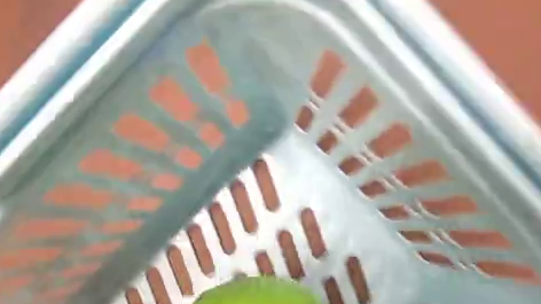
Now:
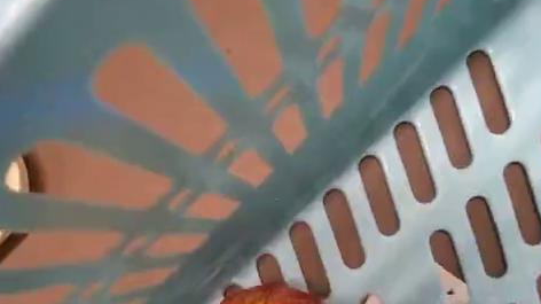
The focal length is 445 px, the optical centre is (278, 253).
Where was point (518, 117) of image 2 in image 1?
[285, 201]
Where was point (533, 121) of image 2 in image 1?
[294, 203]
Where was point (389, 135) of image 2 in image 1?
[206, 212]
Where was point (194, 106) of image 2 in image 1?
[80, 192]
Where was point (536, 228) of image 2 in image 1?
[299, 271]
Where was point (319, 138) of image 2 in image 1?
[154, 219]
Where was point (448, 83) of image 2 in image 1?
[241, 178]
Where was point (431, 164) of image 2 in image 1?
[233, 231]
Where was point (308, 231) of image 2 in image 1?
[158, 273]
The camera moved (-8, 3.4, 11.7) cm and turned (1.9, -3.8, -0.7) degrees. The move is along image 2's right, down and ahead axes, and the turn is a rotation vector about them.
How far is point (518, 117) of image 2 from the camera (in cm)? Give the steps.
In image 1: (285, 201)
Lens distortion: small
Without the rotation = (285, 201) rotated by (-1.9, 3.8, 0.7) degrees = (315, 216)
Shift in x = 315 - 518 = -203 px
Pixels from centre = 315 - 278 = 37 px
Depth = (focal length * move right - pixels from centre * move ahead) / shift = (445 * (-8) - 37 * 11.7) / (-203) = (-3560 - 432.9) / (-203) = -3992.9 / (-203) = 19.7 cm
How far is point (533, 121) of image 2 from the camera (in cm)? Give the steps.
In image 1: (294, 203)
Lens distortion: small
Without the rotation = (294, 203) rotated by (-1.9, 3.8, 0.7) degrees = (324, 218)
Shift in x = 324 - 533 = -209 px
Pixels from centre = 324 - 278 = 46 px
Depth = (focal length * move right - pixels from centre * move ahead) / shift = (445 * (-8) - 46 * 11.7) / (-209) = (-3560 - 538.2) / (-209) = -4098.2 / (-209) = 19.6 cm
